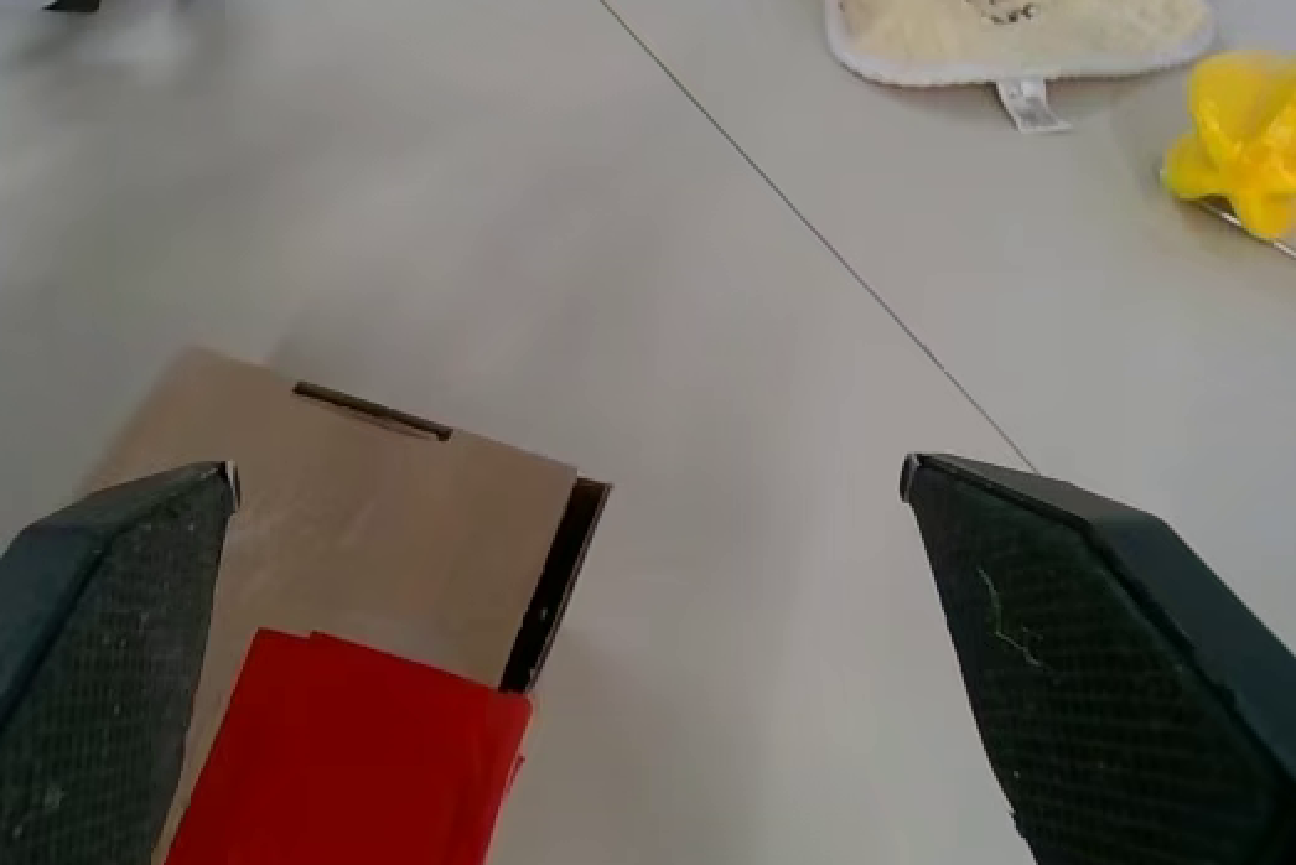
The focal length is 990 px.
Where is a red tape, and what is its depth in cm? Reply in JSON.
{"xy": [348, 809], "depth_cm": 14.4}
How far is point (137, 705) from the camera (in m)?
0.077
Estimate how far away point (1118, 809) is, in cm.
6.8
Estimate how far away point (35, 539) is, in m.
0.075
